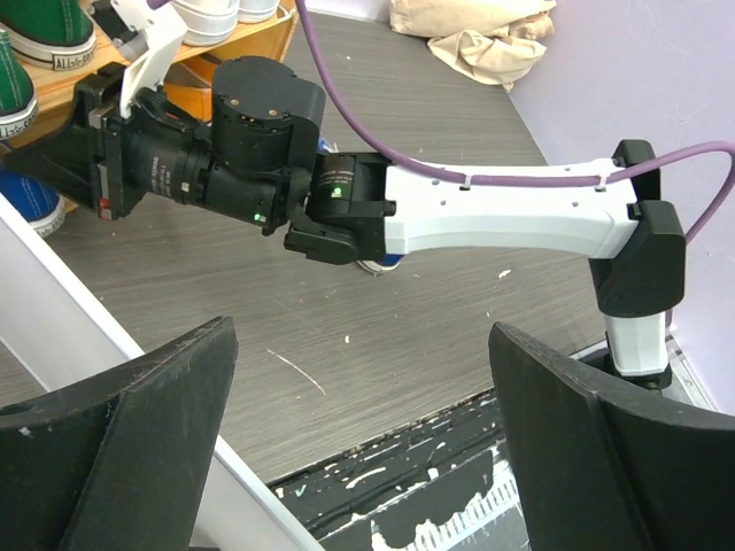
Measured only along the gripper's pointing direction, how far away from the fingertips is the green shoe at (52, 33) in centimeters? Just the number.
27.0

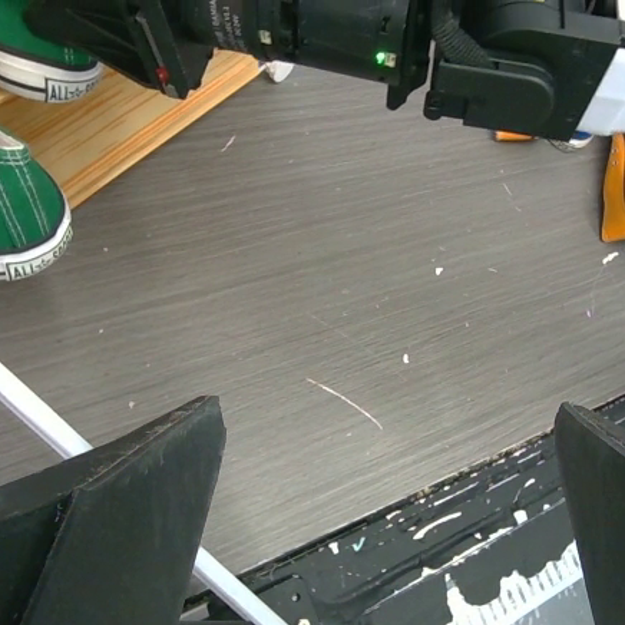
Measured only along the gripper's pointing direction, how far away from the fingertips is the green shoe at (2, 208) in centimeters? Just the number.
12.7

